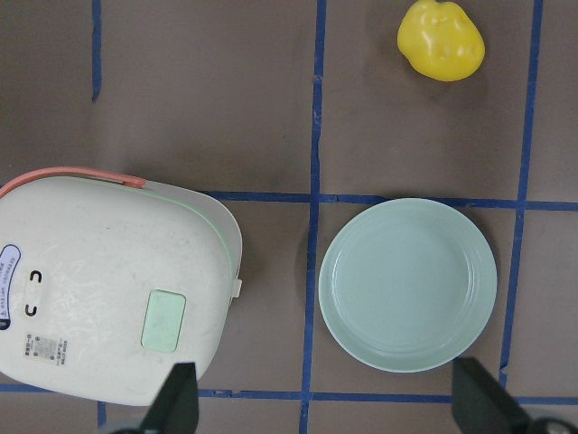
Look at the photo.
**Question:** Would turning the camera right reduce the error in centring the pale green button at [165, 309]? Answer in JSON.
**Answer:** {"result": "no"}

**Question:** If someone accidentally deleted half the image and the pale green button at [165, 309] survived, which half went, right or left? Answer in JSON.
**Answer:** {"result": "right"}

